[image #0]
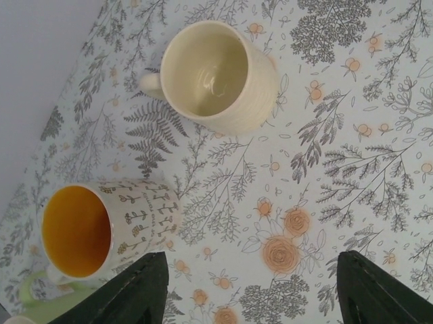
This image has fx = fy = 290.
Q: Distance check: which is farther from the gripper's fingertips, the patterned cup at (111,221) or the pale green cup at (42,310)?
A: The pale green cup.
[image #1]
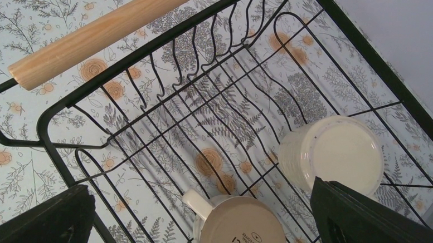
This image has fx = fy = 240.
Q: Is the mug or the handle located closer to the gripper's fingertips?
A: The handle.
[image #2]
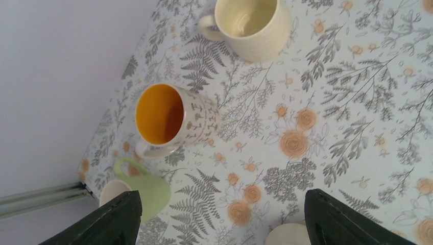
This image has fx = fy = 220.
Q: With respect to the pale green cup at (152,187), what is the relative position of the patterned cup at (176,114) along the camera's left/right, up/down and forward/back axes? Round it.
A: 4 cm to the right / 12 cm up / 1 cm back.
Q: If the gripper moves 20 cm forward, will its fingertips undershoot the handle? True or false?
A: True.
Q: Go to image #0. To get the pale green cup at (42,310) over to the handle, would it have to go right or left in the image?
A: Right.
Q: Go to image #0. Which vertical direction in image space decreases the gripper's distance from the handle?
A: Up.
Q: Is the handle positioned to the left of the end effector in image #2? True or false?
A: True.
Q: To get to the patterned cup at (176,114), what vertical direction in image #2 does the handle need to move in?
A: Down.
